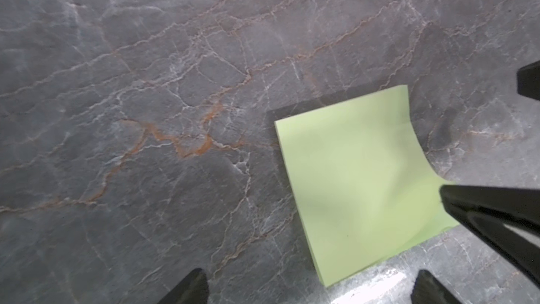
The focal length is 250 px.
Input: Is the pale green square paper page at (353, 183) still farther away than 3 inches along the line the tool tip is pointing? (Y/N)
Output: N
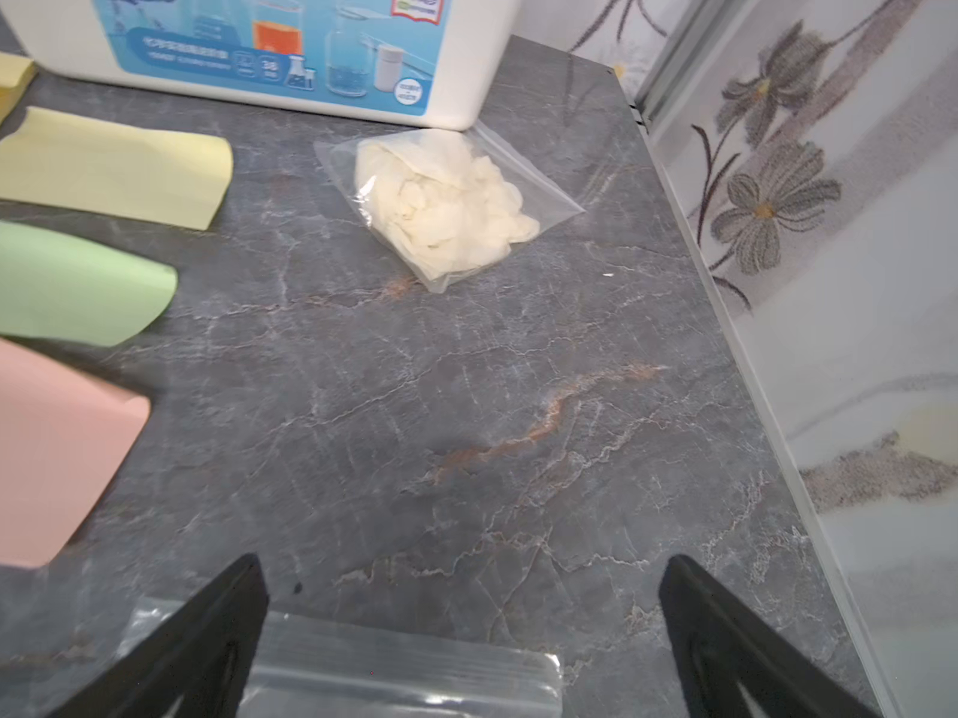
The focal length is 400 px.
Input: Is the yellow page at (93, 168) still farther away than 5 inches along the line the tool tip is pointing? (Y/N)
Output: Y
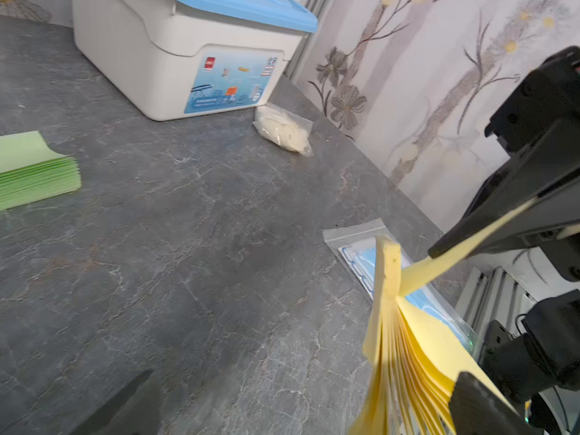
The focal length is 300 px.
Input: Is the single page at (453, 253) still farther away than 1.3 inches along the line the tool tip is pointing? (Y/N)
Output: Y
